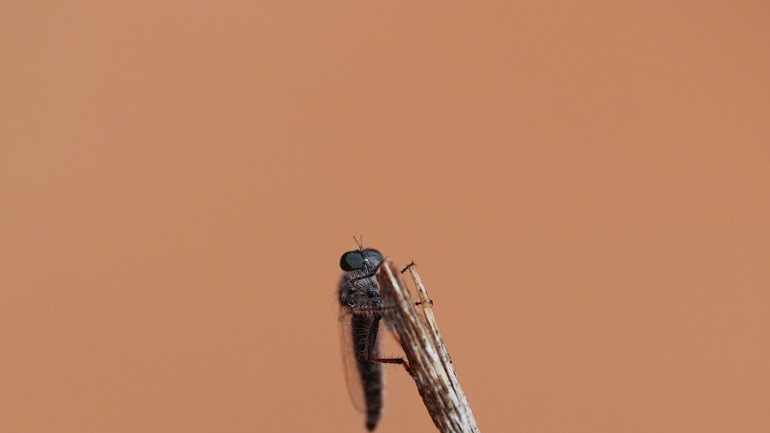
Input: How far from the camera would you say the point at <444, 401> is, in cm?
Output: Approximately 4.1 cm
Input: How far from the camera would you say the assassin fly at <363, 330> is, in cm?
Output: Approximately 5.9 cm
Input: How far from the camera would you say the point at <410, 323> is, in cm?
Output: Approximately 4.2 cm
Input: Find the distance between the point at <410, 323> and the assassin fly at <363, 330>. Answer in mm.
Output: Approximately 17 mm
